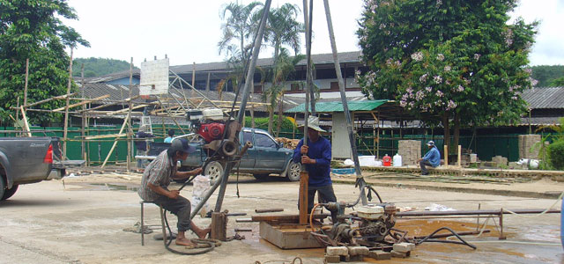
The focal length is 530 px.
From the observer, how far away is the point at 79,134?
25828 millimetres

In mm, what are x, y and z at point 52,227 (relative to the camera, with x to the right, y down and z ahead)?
(-3619, 1507, 8328)

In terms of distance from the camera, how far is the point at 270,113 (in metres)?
26.9

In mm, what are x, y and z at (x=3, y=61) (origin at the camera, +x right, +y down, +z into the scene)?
(-13157, -3346, 24922)

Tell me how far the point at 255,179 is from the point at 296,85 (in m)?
9.96

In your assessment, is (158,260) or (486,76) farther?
(486,76)

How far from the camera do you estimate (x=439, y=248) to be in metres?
7.23

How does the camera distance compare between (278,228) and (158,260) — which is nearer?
(158,260)

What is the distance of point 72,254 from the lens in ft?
20.9

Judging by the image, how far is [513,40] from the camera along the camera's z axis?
968 inches

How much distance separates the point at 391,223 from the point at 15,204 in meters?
8.34

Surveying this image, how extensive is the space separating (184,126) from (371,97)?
32.8ft

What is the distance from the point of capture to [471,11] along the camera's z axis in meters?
24.5

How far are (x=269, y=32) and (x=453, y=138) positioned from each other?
11.1 m

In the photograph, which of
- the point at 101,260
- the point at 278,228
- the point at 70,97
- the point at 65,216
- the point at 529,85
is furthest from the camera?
the point at 529,85

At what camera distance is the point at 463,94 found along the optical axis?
2314 cm

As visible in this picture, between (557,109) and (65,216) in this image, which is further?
(557,109)

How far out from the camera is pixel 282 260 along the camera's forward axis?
637 centimetres

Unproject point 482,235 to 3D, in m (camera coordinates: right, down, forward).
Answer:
(3.13, 1.62, 8.24)

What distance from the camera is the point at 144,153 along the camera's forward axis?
2162cm

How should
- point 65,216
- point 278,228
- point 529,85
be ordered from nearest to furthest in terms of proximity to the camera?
1. point 278,228
2. point 65,216
3. point 529,85

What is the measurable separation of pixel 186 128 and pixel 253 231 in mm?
17851

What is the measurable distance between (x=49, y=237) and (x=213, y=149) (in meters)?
2.64
